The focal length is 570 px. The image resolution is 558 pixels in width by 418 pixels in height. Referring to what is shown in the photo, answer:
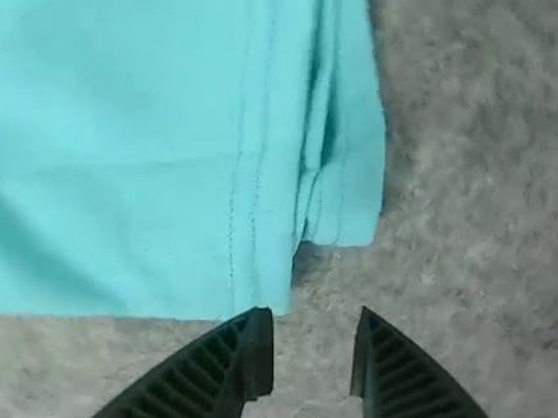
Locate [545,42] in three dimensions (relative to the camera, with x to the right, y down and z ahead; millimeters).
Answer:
(79, -49, 168)

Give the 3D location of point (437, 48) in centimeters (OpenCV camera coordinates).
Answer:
(4.7, -4.8, 17.1)

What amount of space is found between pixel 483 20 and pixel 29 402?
203 mm

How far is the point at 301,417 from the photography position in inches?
8.29

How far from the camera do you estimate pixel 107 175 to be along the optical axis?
0.19m

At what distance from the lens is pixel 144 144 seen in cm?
18.3

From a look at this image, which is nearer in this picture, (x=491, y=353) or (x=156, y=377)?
(x=156, y=377)

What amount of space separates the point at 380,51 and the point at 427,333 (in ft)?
0.32

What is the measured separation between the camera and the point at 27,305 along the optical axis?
7.80 inches

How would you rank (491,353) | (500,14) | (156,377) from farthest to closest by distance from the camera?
(491,353)
(500,14)
(156,377)

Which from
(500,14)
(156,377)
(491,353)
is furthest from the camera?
(491,353)

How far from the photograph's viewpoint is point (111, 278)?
19.6 centimetres

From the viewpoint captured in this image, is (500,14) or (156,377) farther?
(500,14)

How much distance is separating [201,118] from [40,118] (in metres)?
0.05

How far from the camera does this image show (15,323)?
0.21 m

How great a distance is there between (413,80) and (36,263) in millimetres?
135

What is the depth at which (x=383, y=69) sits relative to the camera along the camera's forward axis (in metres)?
0.17

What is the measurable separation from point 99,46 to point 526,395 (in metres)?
0.19

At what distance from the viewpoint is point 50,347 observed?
20.8 centimetres

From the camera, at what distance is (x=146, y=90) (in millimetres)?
179

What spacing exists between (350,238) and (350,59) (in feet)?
0.18

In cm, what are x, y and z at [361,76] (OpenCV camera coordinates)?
(2.5, -3.9, 17.2)

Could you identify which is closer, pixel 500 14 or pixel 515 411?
pixel 500 14
